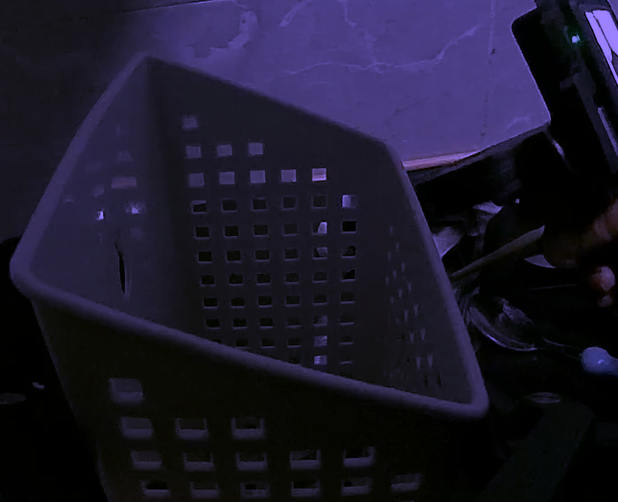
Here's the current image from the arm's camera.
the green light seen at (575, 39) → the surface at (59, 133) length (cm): 31.8
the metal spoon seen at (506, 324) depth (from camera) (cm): 34.3
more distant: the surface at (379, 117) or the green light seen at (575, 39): surface at (379, 117)
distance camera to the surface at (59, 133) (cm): 40.9
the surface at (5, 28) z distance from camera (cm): 36.0
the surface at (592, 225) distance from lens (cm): 29.5
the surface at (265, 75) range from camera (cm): 43.1
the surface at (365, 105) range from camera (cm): 46.5
